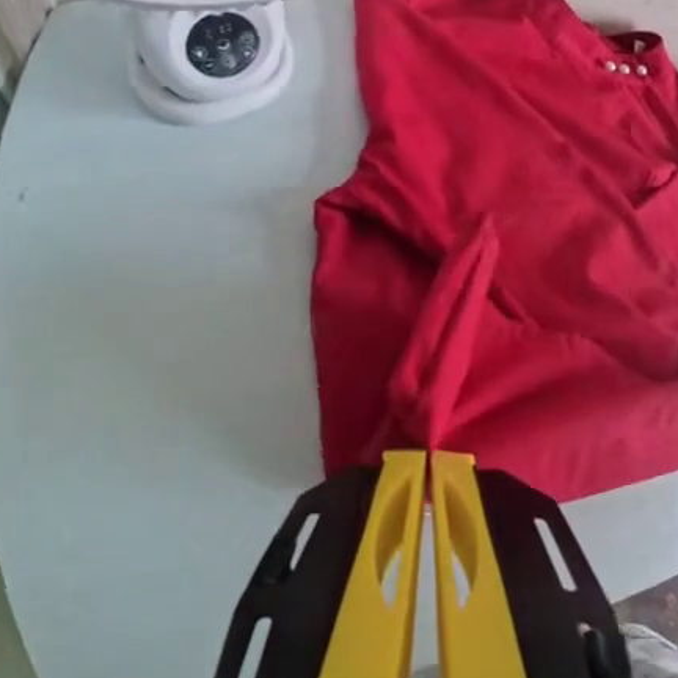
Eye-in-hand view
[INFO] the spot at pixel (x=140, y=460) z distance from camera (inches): 9.7
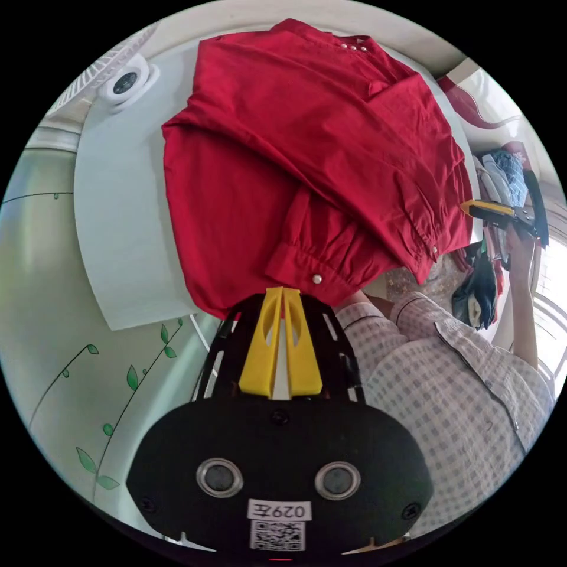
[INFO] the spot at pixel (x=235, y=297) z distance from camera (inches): 8.2
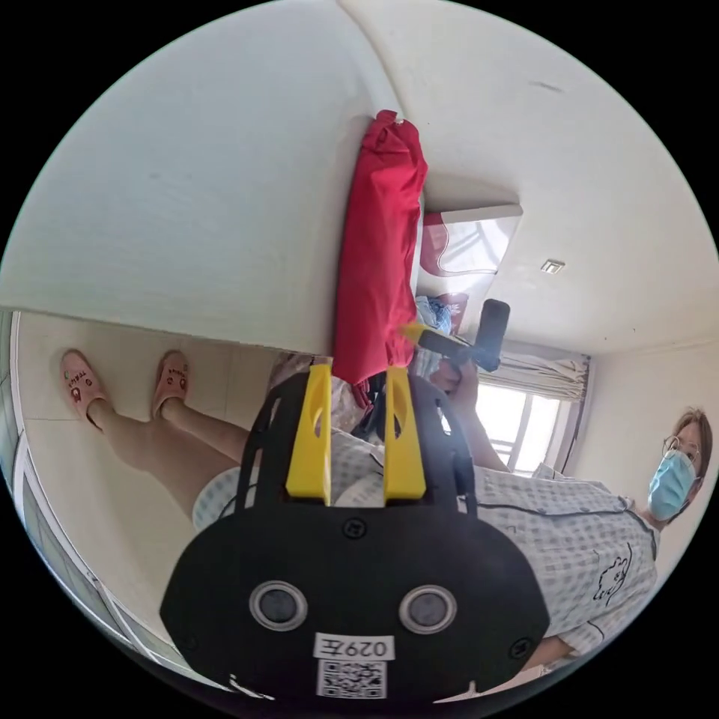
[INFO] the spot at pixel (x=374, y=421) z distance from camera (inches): 37.7
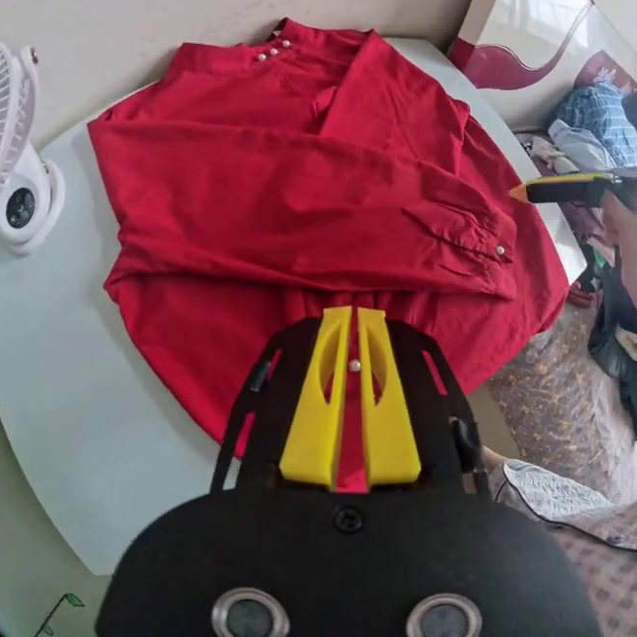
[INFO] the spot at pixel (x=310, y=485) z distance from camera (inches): 2.4
